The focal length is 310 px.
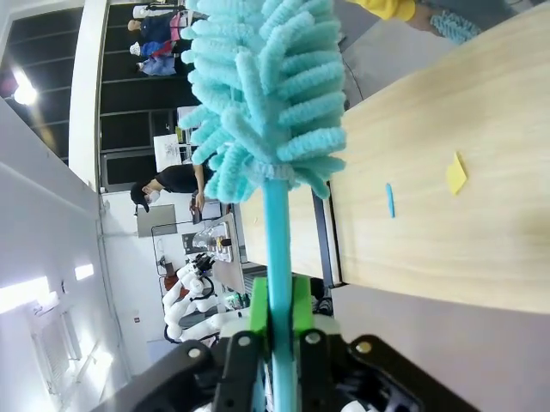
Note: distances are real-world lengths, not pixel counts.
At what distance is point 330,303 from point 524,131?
2446 millimetres

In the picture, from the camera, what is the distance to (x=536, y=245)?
0.502ft

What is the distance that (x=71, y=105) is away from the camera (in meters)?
4.111

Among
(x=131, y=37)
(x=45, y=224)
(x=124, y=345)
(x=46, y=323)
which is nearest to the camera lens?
(x=46, y=323)

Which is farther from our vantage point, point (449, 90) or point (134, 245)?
point (134, 245)

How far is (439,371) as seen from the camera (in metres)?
0.619

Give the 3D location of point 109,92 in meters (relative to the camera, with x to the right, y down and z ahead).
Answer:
(-2.824, -2.055, 4.537)

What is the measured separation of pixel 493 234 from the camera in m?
0.186

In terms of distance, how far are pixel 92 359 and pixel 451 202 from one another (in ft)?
14.994

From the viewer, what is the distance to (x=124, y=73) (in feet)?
15.071

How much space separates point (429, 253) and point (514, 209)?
94 millimetres

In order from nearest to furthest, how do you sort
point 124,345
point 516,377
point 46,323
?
point 516,377 → point 46,323 → point 124,345

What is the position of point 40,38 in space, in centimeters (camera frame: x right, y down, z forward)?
(-403.3, -300.6, 364.6)

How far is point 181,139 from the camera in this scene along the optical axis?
440.2cm

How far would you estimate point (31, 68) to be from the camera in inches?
143.56

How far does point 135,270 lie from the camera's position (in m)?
5.844

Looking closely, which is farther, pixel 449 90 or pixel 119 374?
pixel 119 374

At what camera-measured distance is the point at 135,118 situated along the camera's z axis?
4795mm

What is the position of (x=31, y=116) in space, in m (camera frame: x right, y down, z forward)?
(-3.876, -1.532, 3.712)

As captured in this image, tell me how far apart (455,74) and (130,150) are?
543.4 centimetres

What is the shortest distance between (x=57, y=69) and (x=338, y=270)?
564.6 cm

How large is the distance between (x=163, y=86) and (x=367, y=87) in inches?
164.39

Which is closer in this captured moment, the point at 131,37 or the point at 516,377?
the point at 516,377
